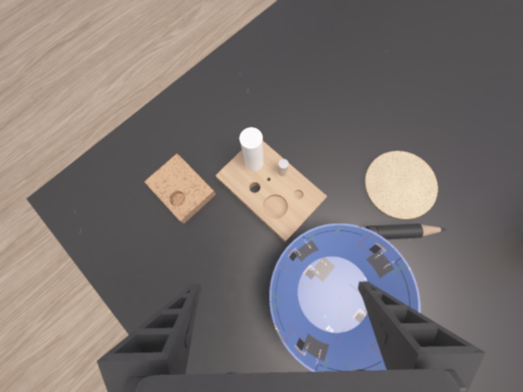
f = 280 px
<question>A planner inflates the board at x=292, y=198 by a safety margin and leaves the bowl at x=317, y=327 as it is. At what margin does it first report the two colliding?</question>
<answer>2 cm</answer>
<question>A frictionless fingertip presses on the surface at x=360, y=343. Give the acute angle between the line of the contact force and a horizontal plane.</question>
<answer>36°</answer>
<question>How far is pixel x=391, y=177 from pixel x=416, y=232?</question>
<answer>7 cm</answer>
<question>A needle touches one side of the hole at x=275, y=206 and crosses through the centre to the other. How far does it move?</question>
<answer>3 cm</answer>
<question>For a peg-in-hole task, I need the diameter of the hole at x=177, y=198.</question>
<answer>2 cm</answer>
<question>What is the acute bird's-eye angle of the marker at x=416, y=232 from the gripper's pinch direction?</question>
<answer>2°</answer>
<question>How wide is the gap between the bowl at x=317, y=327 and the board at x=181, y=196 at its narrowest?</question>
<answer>12 cm</answer>
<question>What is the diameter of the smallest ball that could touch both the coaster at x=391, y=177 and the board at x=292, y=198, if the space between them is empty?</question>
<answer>5 cm</answer>
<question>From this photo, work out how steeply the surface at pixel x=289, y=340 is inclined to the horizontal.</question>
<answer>56°</answer>
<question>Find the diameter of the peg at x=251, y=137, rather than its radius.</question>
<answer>2 cm</answer>
